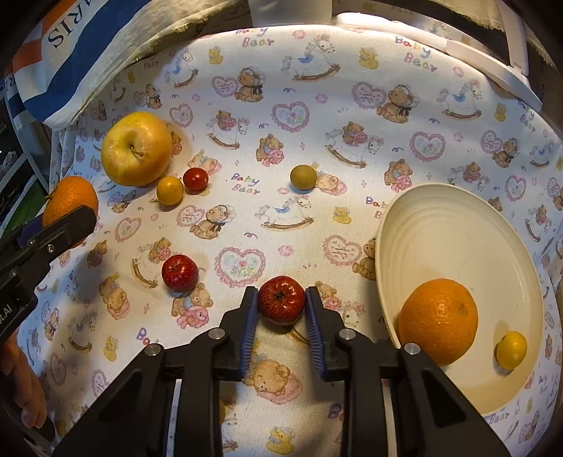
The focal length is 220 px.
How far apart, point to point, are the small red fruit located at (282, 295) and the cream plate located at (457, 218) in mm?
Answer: It comes to 179 millimetres.
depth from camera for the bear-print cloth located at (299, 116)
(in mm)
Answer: Somewhere near 179 millimetres.
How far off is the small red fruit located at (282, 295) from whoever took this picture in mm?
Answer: Around 116 millimetres.
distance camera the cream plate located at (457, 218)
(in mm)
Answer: 154 millimetres from the camera.
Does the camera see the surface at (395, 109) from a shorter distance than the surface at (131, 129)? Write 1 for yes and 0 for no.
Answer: 1
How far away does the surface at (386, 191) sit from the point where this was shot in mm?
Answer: The depth is 189 millimetres.
